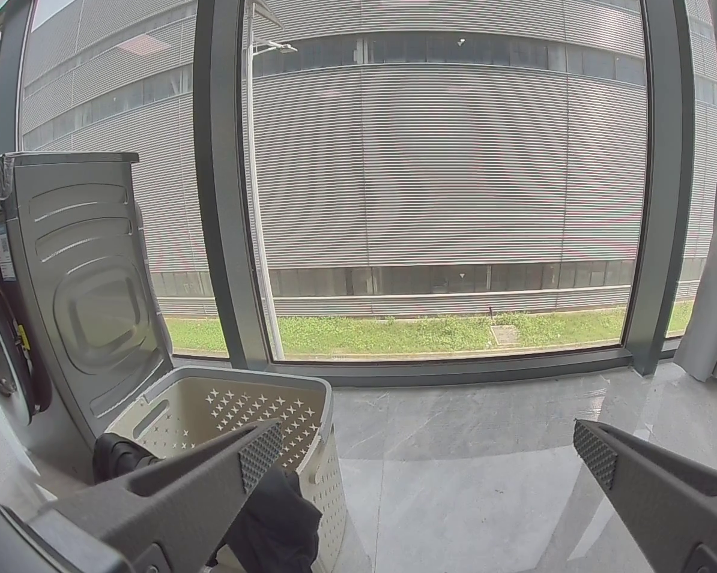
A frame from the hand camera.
Question: Distance of the spot at [445, 381] from camera < 200cm? Return a boolean.
Answer: True

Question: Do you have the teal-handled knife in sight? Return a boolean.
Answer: False

Question: Where in the image do you see the basket, and how far from the camera (in cm)?
Answer: [239, 416], 65.9cm

